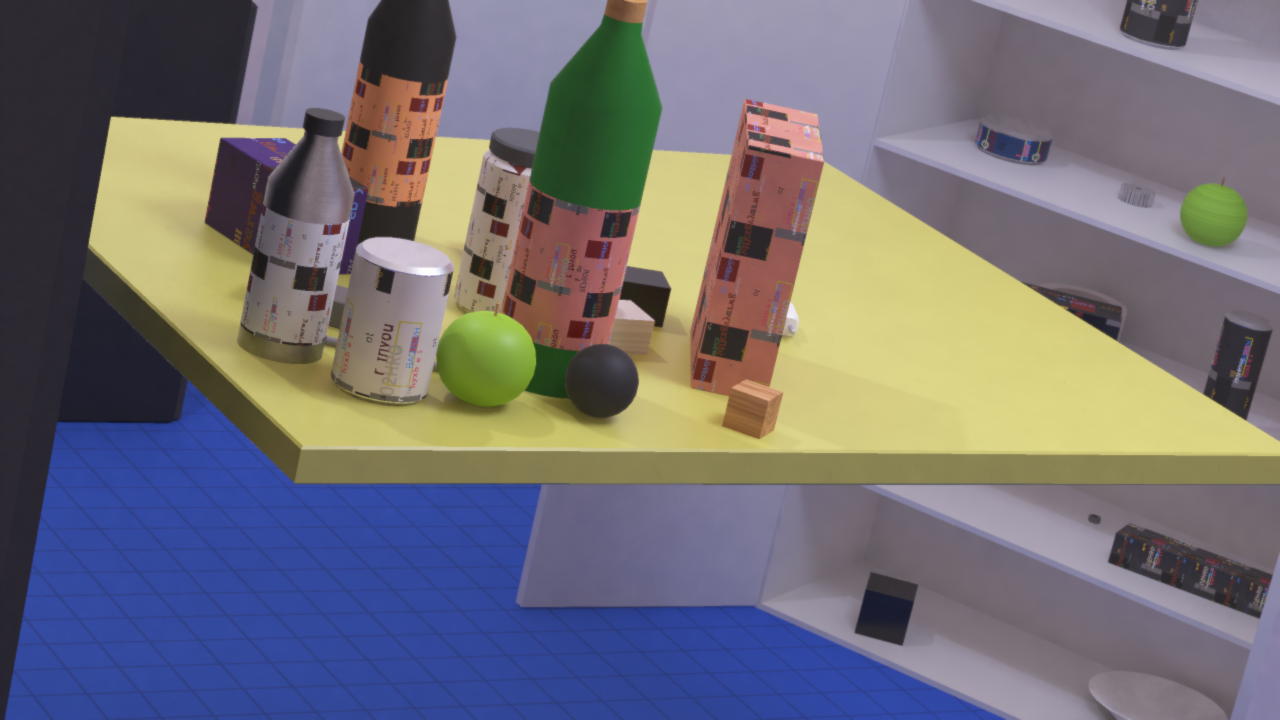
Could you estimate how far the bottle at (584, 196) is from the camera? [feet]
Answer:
8.7
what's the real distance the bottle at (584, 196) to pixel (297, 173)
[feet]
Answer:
0.7
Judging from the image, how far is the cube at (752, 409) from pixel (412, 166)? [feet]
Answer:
1.4
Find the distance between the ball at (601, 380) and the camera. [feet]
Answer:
8.7
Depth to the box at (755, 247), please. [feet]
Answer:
9.1
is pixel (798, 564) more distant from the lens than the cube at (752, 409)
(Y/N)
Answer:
Y
